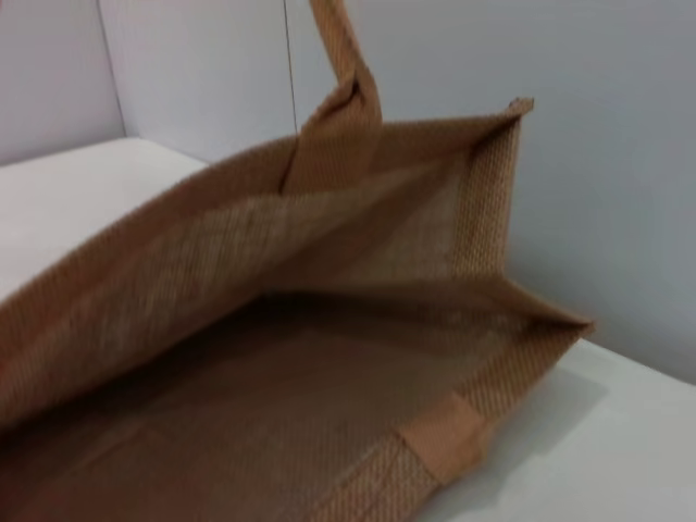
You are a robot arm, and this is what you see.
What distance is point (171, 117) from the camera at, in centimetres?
77.3 cm

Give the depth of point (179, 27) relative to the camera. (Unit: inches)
27.1 in

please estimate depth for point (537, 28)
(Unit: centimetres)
37.1 cm

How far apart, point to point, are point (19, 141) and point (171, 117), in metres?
0.205 m

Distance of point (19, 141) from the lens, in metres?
0.818 m

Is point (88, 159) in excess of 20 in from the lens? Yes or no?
yes

